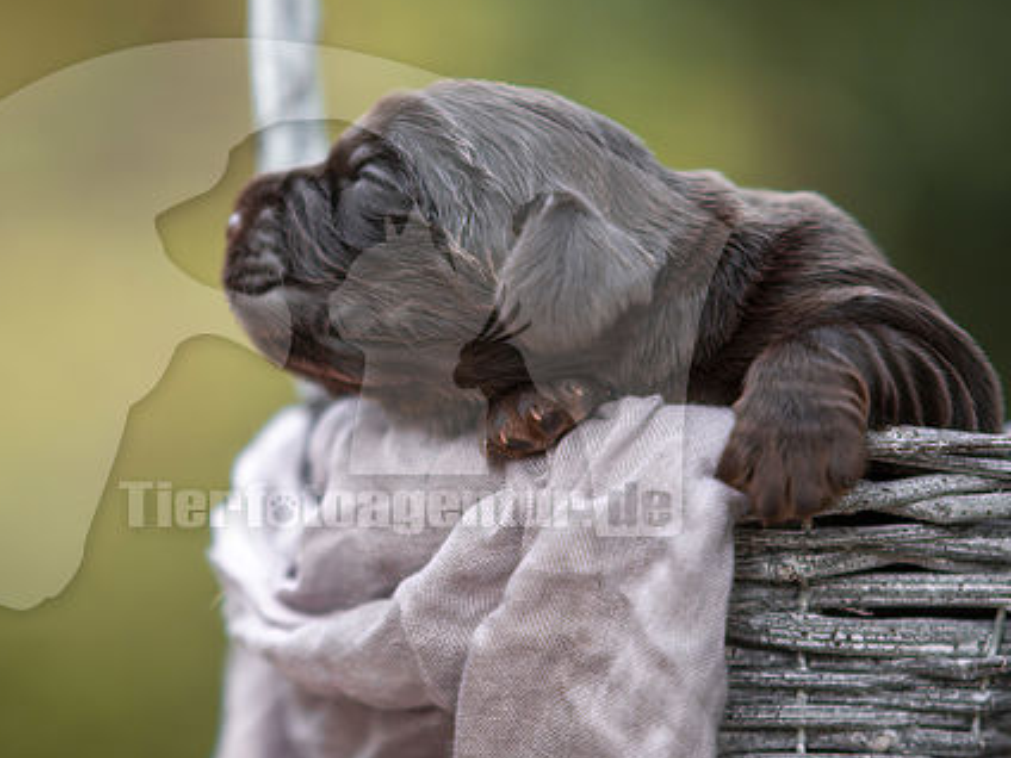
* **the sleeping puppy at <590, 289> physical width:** 7 centimetres
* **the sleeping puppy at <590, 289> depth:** 43 centimetres
